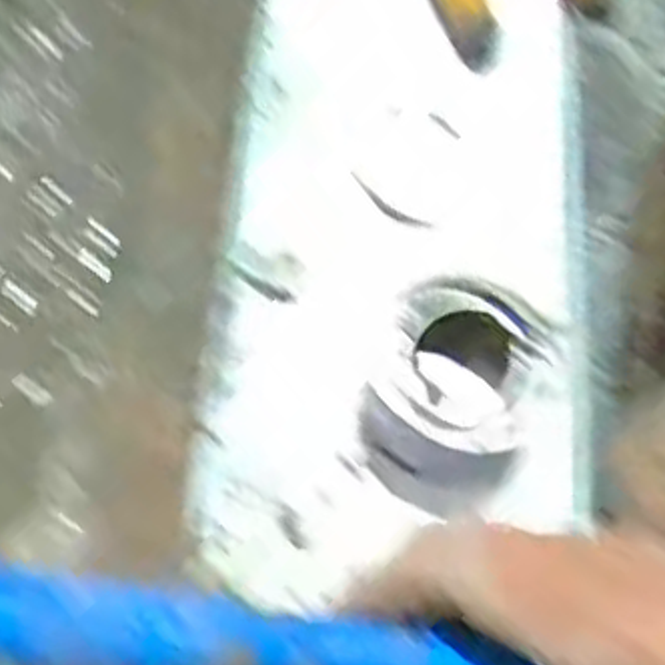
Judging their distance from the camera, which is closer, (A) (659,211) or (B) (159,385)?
(B) (159,385)

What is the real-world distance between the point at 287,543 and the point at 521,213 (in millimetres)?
177

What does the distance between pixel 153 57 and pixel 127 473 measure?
215 millimetres

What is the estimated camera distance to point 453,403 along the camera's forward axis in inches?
18.51

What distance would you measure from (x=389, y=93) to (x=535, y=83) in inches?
2.83

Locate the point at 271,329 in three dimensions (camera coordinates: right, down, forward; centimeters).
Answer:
(-2.6, -0.1, 48.1)

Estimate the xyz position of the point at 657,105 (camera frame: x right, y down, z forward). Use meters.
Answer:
(0.208, -0.146, 0.727)

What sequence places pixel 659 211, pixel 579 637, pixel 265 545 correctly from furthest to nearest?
pixel 659 211, pixel 265 545, pixel 579 637

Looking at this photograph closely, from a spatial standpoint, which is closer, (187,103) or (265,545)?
(265,545)

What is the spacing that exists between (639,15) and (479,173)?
0.396m

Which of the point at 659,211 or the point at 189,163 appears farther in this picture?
the point at 659,211

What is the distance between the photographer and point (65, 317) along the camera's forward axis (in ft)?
1.751

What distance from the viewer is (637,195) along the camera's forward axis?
0.691 meters

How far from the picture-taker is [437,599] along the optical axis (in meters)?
0.254

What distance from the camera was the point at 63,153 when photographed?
1.892 feet

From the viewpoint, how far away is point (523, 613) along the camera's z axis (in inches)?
9.76

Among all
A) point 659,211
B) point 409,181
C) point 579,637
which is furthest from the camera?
point 659,211

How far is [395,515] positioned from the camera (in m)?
0.461

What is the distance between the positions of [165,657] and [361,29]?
1.226 feet

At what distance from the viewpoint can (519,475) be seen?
1.496 ft

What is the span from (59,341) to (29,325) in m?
0.018

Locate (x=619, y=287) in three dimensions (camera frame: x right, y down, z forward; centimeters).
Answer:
(17.0, -2.7, 68.1)

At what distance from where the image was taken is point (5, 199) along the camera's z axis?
0.563 m
